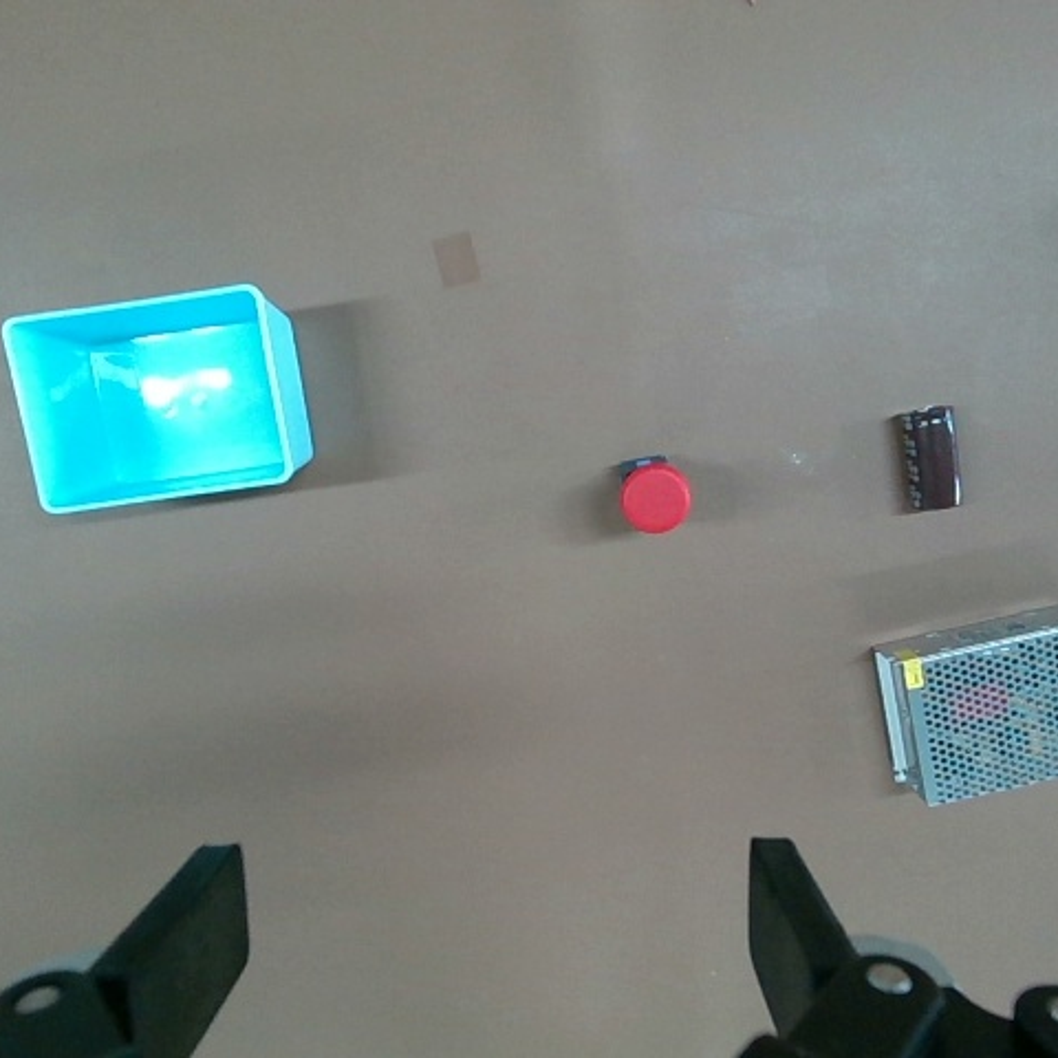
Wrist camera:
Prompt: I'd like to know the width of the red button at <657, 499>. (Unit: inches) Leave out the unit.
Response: 1.5

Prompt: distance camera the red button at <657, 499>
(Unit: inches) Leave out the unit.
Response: 18.5

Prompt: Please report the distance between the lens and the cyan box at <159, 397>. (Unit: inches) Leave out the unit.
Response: 21.0

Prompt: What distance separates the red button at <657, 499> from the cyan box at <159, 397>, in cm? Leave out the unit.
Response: 31.8

